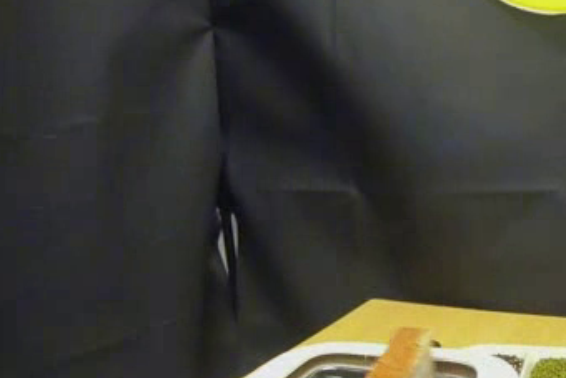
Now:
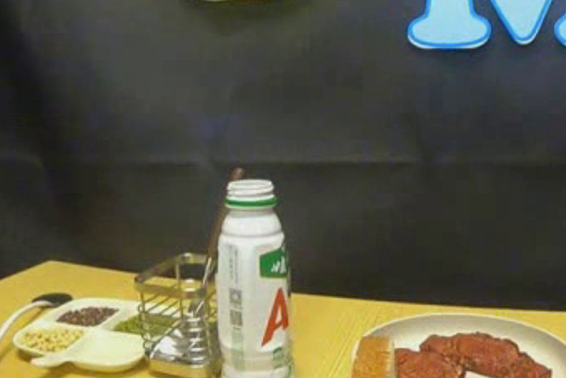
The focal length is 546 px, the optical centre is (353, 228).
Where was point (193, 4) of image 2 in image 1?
[525, 19]
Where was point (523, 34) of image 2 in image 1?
out of view
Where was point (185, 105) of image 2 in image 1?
[539, 127]
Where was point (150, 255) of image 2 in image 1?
[499, 290]
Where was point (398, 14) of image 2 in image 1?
out of view
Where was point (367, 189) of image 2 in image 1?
out of view
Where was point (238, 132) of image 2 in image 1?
out of view
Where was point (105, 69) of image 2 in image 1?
[436, 88]
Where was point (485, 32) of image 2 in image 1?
out of view
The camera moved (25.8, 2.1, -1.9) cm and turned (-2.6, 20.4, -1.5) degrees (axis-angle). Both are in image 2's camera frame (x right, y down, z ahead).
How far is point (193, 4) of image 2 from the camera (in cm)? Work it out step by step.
In image 1: (525, 19)
Lens distortion: too large to triangulate
Estimated depth ~ 77.5 cm
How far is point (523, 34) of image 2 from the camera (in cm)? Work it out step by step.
In image 1: out of view, so can't triangulate
Estimated depth ~ 70.2 cm
